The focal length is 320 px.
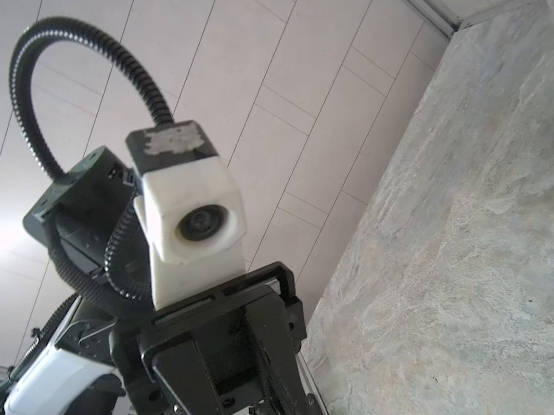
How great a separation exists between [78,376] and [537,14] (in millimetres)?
734

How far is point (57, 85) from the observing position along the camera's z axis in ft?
2.085

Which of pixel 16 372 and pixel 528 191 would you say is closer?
pixel 16 372

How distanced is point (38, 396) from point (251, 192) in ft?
1.618

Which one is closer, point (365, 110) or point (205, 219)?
point (205, 219)

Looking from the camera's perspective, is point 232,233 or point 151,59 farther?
point 151,59

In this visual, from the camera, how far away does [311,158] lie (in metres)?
0.738

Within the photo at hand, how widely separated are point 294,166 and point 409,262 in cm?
32.9

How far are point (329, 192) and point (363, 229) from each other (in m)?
0.124

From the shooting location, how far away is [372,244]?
62.6 centimetres

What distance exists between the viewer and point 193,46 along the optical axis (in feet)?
2.170

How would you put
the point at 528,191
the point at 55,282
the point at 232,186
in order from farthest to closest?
the point at 55,282
the point at 528,191
the point at 232,186

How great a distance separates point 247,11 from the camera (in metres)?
0.665

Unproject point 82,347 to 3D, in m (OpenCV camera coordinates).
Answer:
(-0.154, 0.105, 0.256)

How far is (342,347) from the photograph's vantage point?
0.577 metres

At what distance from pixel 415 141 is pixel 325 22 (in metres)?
0.286

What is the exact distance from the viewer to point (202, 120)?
686 millimetres

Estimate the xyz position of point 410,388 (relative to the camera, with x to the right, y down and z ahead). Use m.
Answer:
(0.186, 0.235, 0.410)

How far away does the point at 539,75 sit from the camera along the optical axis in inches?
17.50

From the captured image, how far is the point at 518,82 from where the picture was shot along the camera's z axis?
0.471 metres

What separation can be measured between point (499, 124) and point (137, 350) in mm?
533

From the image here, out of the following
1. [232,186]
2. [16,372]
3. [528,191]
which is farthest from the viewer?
[528,191]

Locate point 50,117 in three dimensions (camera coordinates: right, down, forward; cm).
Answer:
(-40.8, -14.8, 64.1)
